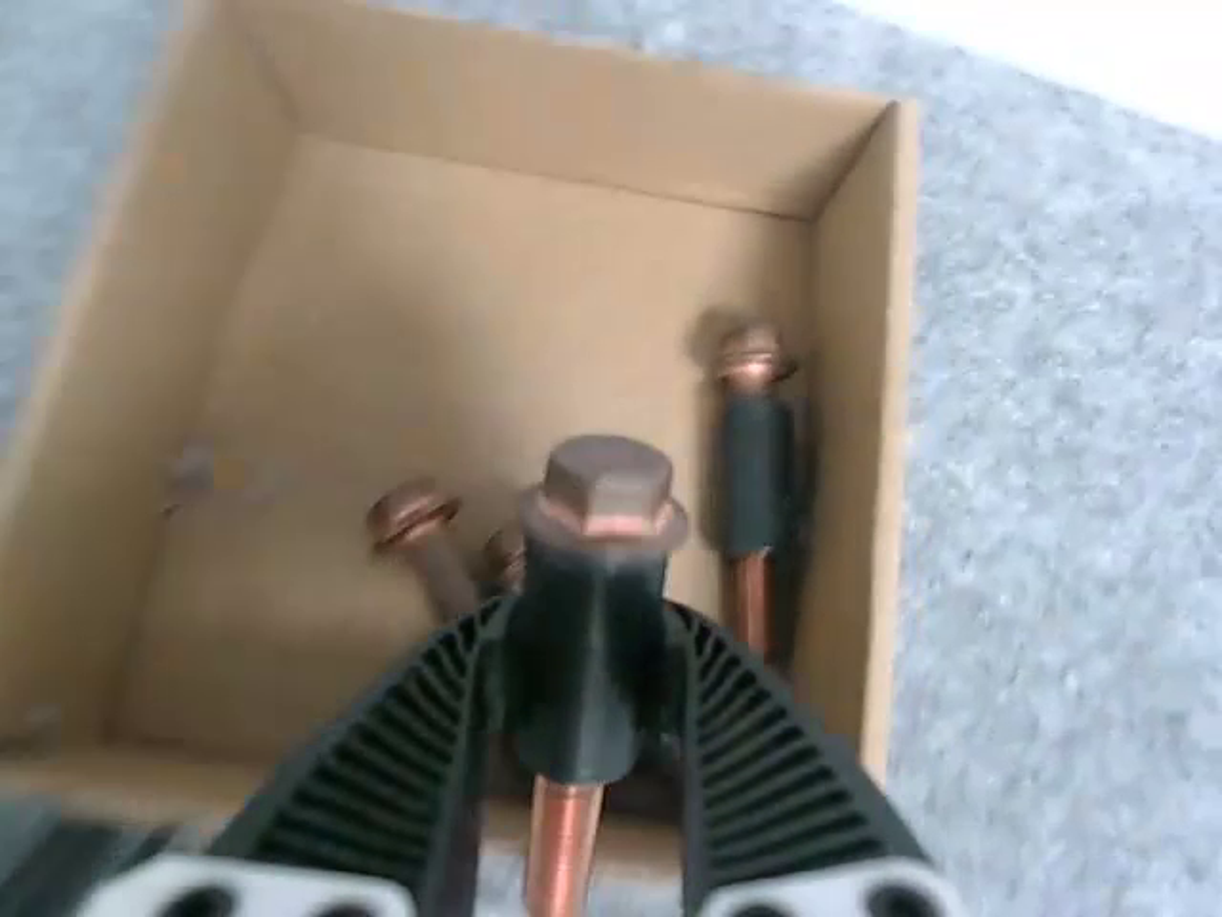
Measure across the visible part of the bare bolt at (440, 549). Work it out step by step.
Physical size ~ 2.8 cm
Edges: (388, 493), (479, 591)
Apparent size = sqrt((479 - 388)**2 + (591 - 493)**2) = 134 px
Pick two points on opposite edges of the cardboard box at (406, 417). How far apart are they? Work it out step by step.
Physical size ~ 15.2 cm
Edges: (33, 399), (899, 442)
Apparent size = sqrt((899 - 33)**2 + (442 - 399)**2) = 867 px
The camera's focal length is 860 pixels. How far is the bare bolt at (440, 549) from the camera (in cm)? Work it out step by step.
Distance = focal length * physical size / apparent size = 860 * 2.8 / 134 = 18.0 cm
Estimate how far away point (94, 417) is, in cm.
15.8
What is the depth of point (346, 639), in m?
0.187
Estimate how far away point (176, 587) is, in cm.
18.7
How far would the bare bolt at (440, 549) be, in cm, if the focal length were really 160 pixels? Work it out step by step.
Distance = focal length * physical size / apparent size = 160 * 2.8 / 134 = 3.3 cm
